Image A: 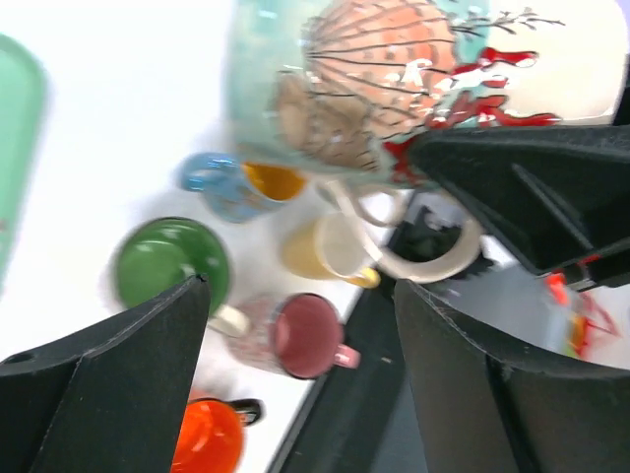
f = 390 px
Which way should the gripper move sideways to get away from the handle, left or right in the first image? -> Right.
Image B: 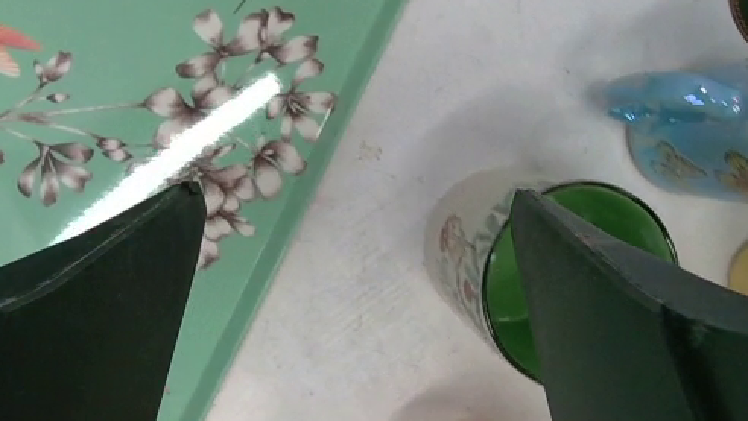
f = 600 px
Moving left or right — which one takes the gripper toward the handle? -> Right.
